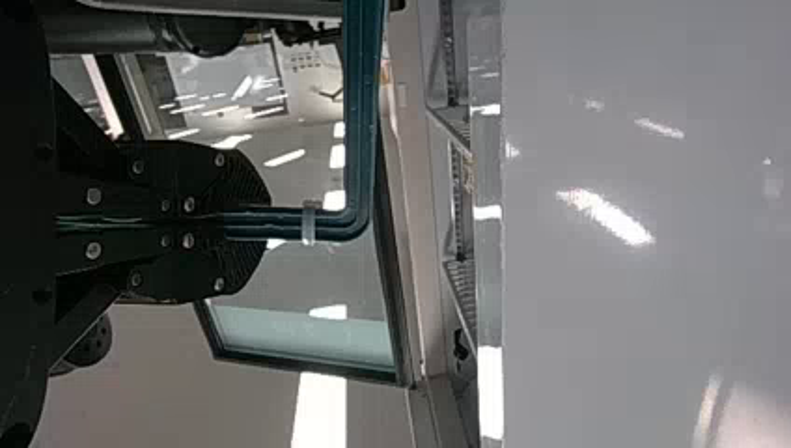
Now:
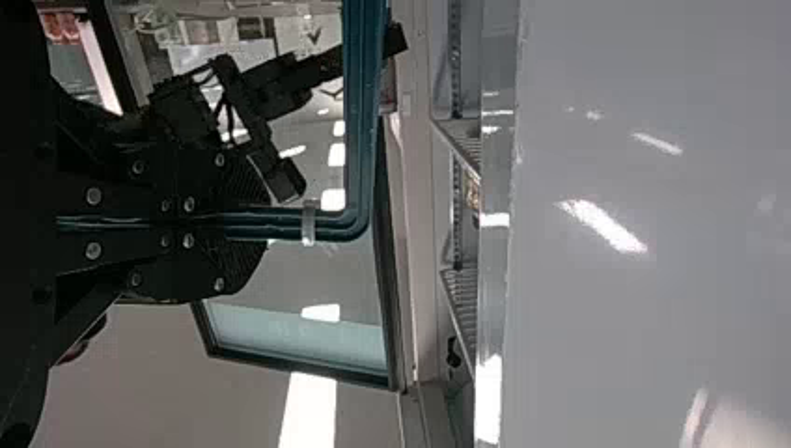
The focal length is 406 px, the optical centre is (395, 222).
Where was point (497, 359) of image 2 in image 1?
[497, 352]
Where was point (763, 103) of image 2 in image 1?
[772, 60]
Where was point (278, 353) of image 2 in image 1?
[286, 353]
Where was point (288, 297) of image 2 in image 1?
[294, 298]
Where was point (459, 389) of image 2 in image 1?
[468, 381]
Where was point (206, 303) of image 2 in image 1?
[210, 305]
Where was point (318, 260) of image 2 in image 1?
[319, 260]
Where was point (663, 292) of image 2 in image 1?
[669, 272]
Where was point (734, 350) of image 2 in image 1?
[748, 330]
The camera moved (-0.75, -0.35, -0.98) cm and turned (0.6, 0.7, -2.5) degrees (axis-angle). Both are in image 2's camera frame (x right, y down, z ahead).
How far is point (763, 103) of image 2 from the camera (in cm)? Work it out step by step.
Same point in image 1: (772, 60)
Lens distortion: small
Corrected for the turn = (772, 60) rotated by (-0.6, -0.7, 2.5) degrees = (768, 83)
Parallax in y = 83 - 103 = -20 px
Pixels from centre = 83 - 222 = -139 px
Depth = (focal length · move down - pixels from centre · move ahead) / parallax = (406 · (-0.35) - (-139) · (-0.98)) / (-20) = (-142.1 - 136.22) / (-20) = -278.32 / (-20) = 13.9 cm
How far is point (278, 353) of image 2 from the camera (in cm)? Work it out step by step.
Same point in image 1: (286, 353)
Lens distortion: small
Corrected for the turn = (286, 353) rotated by (-0.6, -0.7, 2.5) degrees = (275, 353)
Parallax in x = 275 - 278 = -3 px, too small to triangulate
Depth by eye ≈ 100.9 cm
